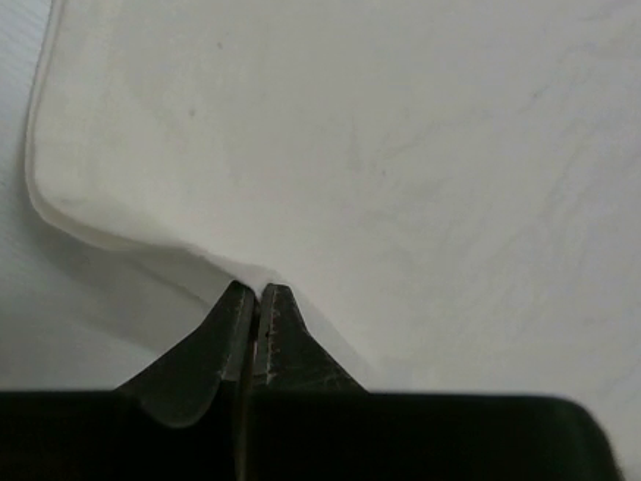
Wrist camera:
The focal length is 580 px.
- Any idea how far the point located at column 412, row 94 is from pixel column 217, row 135? Use a full sentence.
- Measured point to point, the point located at column 412, row 94 and pixel column 217, row 135 are 10.1 centimetres apart.
- Give me the depth of the point located at column 412, row 94. Use a full sentence.
- The camera is separated from the point located at column 412, row 94 by 28.2 centimetres.
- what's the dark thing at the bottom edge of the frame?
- It's the robot's black gripper, with its two fingertips together.
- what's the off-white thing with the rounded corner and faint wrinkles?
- a piece of cloth
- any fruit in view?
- No, no fruit here.
